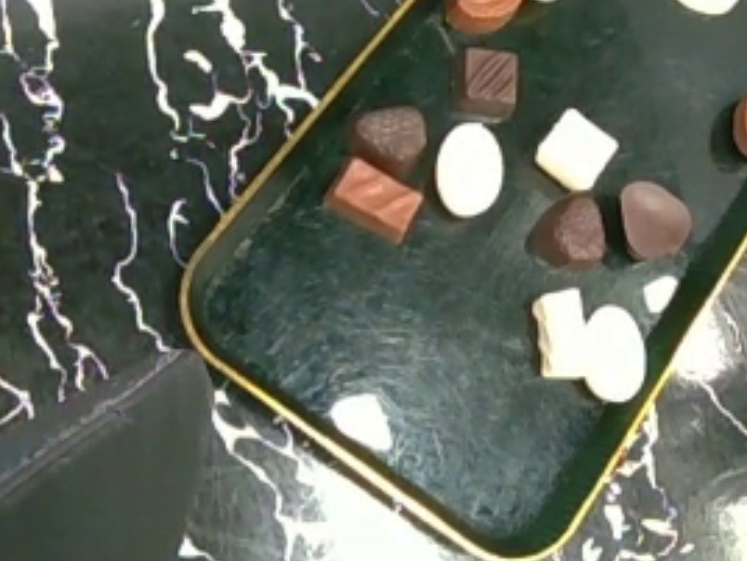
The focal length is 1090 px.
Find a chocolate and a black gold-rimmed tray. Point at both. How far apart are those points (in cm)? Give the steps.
Chocolate: at (653, 219), depth ≈ 47.1 cm
Black gold-rimmed tray: at (313, 313), depth ≈ 43.4 cm
Gap in the image plane ≈ 14.5 cm
Depth gap = 47.1 - 43.4 = 3.7 cm
Straight-line distance = √(gap in the image plane² + depth gap²) = √(14.5² + 3.7²) = 15.0 cm
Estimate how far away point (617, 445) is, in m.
0.446
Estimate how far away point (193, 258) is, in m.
0.404
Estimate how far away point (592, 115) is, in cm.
49.5
